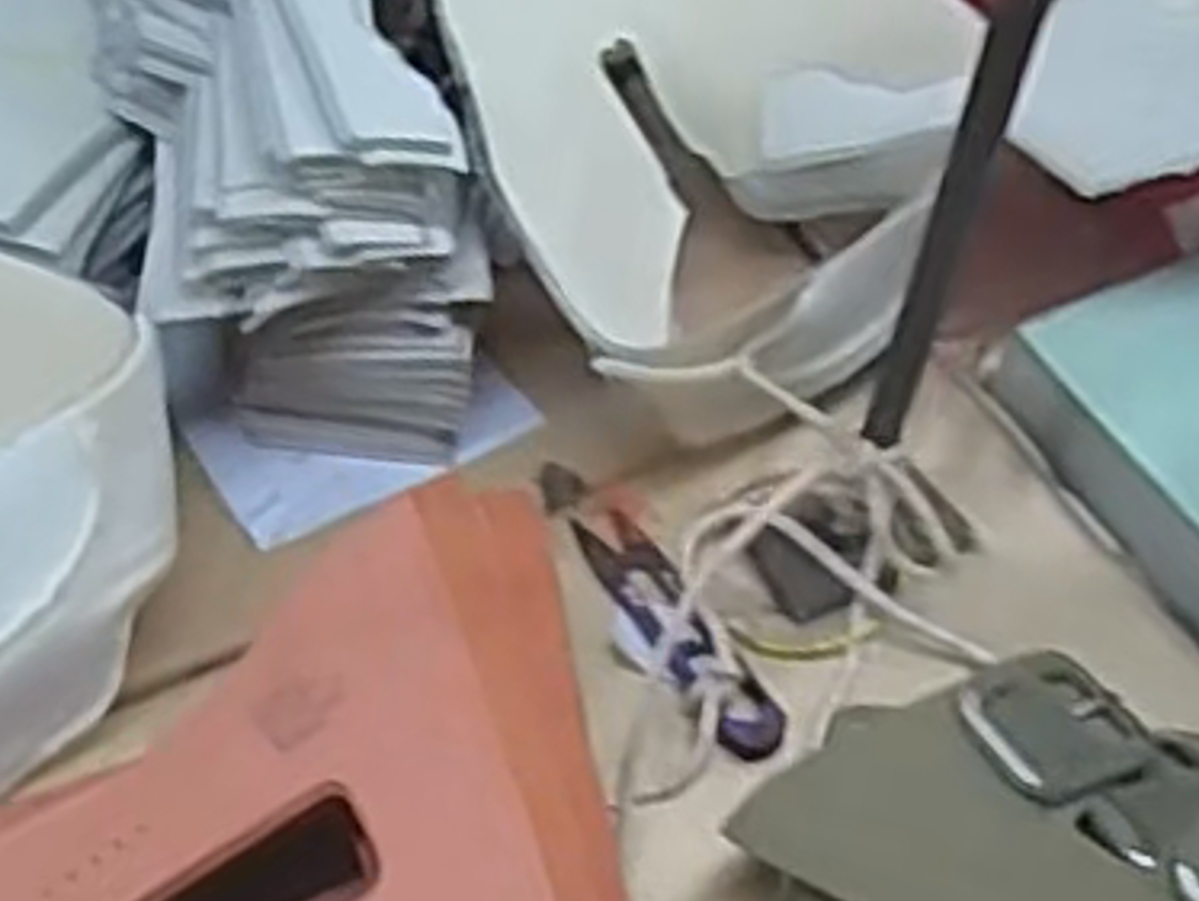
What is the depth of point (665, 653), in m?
0.548
